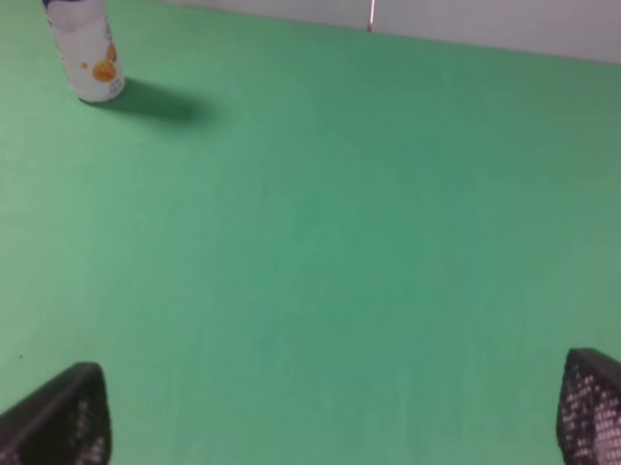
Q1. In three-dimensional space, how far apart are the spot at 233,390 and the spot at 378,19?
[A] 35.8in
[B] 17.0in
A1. B

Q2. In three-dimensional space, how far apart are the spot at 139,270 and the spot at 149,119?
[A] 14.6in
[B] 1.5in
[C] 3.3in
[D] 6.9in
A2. D

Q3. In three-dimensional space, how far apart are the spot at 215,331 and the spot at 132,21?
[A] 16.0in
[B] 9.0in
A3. A

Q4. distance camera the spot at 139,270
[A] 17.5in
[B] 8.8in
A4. A

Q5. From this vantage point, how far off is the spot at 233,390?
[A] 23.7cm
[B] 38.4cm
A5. B

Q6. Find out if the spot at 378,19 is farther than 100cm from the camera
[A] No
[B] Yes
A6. A

